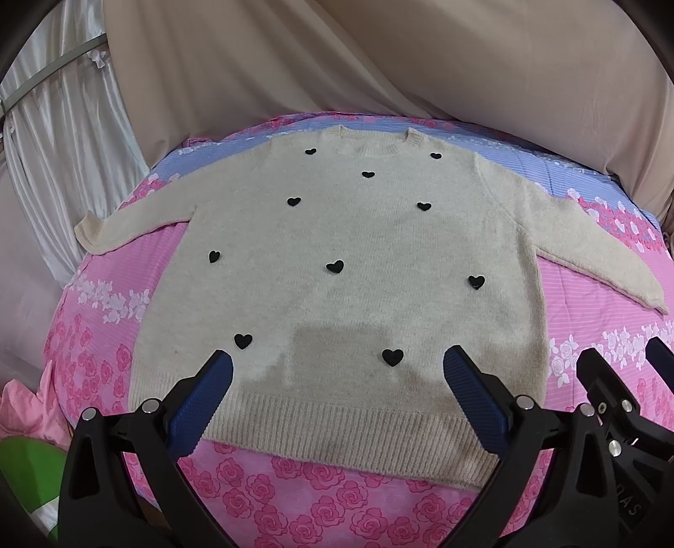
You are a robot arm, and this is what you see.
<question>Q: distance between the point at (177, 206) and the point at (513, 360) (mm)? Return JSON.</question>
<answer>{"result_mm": 555}</answer>
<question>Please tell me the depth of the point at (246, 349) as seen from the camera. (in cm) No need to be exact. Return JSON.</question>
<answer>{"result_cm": 25}</answer>
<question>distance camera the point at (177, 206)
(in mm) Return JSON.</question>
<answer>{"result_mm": 403}</answer>
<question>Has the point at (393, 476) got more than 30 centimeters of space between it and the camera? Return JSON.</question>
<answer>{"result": false}</answer>
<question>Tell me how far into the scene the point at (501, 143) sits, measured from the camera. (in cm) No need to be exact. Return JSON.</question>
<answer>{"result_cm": 43}</answer>
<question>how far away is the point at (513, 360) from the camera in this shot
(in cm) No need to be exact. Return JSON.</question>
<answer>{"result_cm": 21}</answer>
